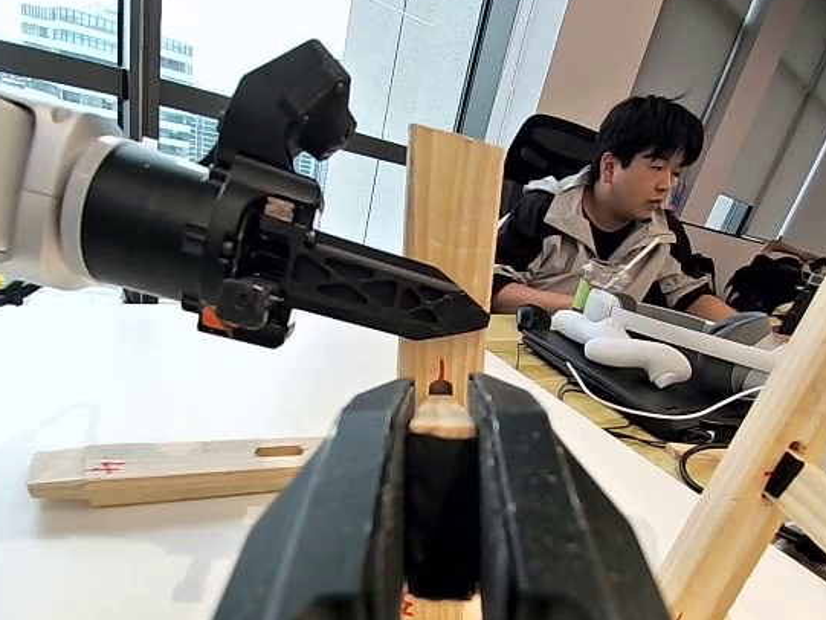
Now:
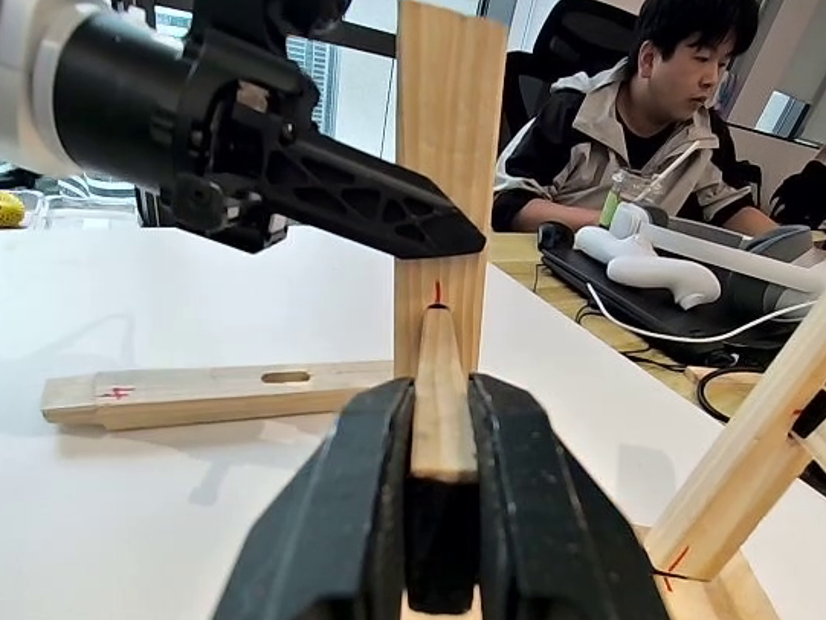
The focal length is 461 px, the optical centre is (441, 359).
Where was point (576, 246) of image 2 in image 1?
[553, 327]
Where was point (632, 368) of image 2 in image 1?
[615, 443]
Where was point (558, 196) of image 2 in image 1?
[532, 281]
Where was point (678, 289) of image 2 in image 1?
[652, 369]
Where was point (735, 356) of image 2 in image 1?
[711, 433]
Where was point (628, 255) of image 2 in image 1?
[603, 337]
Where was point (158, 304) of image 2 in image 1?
[149, 378]
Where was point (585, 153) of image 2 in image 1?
[556, 244]
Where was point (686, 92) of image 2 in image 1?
[644, 195]
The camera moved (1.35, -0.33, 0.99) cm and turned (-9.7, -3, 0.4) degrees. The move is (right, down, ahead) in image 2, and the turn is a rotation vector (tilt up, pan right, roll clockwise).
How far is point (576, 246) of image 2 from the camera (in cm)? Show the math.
Match in image 1: (553, 327)
Lens distortion: small
Corrected for the turn = (553, 327) rotated by (9.7, 3, -0.4) degrees = (582, 245)
Shift in x = 582 - 576 = 6 px, too small to triangulate
Depth ≈ 71.3 cm
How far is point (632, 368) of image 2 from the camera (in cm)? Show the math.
Match in image 1: (615, 443)
Lens distortion: small
Corrected for the turn = (615, 443) rotated by (9.7, 3, -0.4) degrees = (640, 364)
Shift in x = 640 - 632 = 8 px, too small to triangulate
Depth ≈ 47.3 cm
